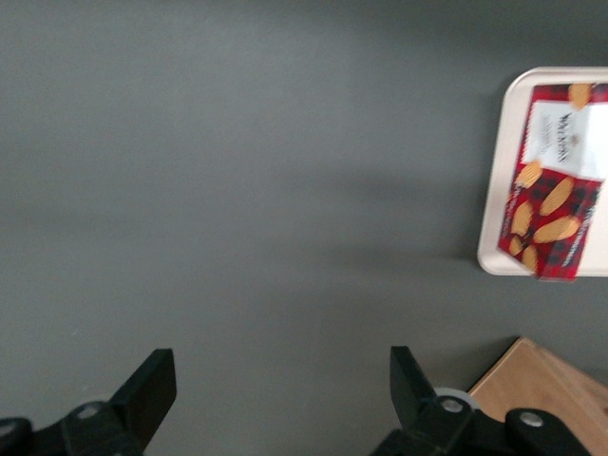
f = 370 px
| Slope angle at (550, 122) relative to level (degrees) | 88° |
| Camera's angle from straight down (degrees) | 19° |
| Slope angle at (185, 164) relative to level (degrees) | 0° |
